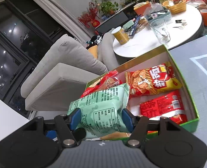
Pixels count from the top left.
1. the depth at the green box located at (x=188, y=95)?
~13.8 centimetres.
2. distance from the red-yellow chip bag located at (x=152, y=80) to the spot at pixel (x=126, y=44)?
~55.9 centimetres.
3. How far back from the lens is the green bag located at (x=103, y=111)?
~12.3 centimetres.
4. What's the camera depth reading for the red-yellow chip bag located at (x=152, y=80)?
~22.9 centimetres.
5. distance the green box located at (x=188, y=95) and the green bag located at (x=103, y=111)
~14.1 centimetres.
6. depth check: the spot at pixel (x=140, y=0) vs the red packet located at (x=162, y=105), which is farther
The spot at pixel (x=140, y=0).
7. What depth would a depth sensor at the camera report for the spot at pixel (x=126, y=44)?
~71.6 centimetres.
